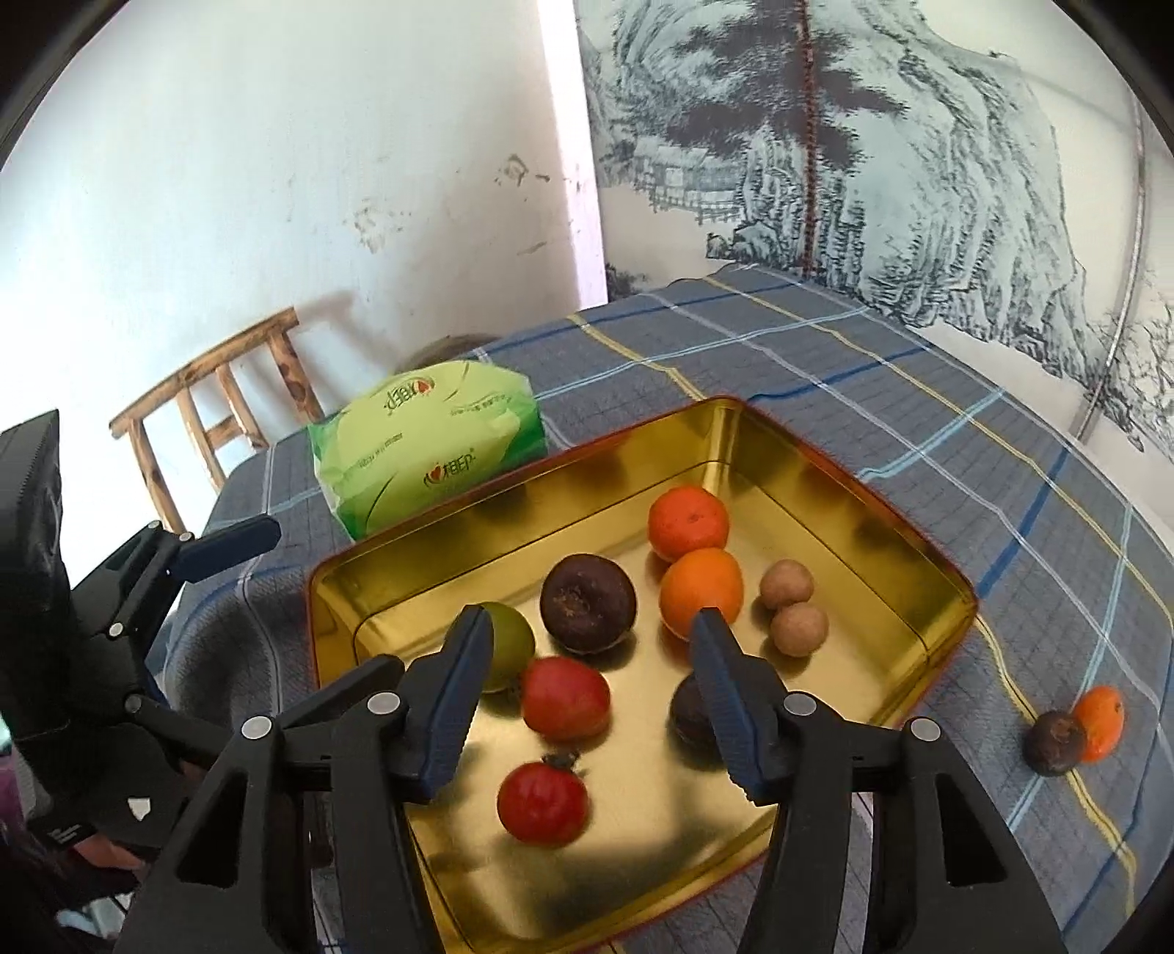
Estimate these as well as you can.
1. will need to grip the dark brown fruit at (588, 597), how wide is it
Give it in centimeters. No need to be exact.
That'd be about 4 centimeters.
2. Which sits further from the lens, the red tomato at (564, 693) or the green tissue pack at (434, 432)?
I'd go with the green tissue pack.
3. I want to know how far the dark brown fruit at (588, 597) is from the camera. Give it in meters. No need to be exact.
The dark brown fruit at (588, 597) sits about 0.18 meters away.
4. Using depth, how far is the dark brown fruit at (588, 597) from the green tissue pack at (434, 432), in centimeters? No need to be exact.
About 12 centimeters, straight-line.
